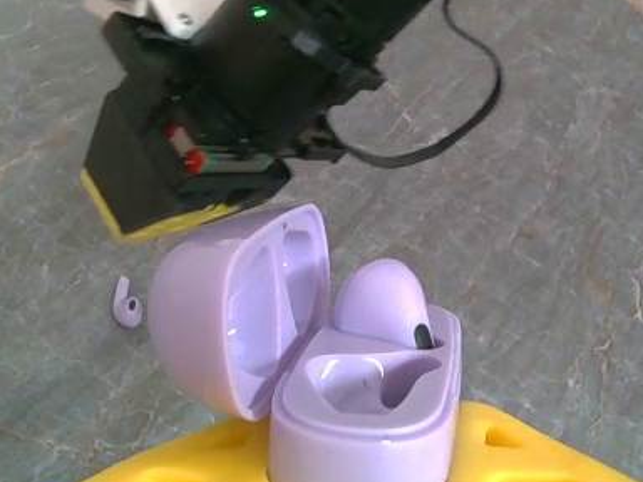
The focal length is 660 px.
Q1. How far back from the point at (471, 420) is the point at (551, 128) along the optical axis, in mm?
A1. 453mm

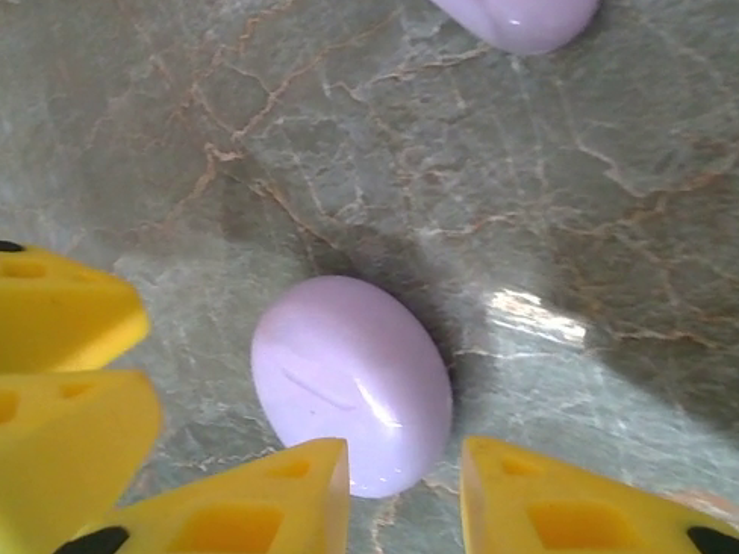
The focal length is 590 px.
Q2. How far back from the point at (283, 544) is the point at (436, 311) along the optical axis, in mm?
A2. 59mm

